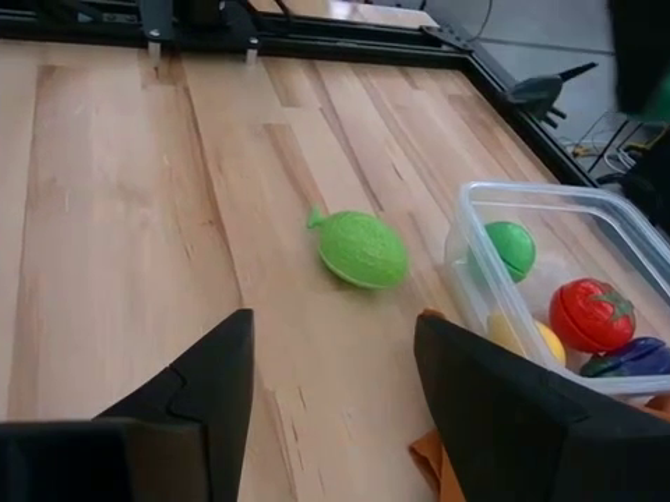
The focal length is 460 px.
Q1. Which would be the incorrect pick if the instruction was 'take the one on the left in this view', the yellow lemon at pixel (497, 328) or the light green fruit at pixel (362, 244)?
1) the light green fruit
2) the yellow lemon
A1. 2)

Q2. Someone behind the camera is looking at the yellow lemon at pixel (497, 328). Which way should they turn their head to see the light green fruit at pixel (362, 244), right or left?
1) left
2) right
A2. 1)

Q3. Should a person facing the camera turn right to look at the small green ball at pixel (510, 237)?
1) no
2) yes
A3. 1)

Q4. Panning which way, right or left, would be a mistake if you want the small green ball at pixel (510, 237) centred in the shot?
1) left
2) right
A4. 1)

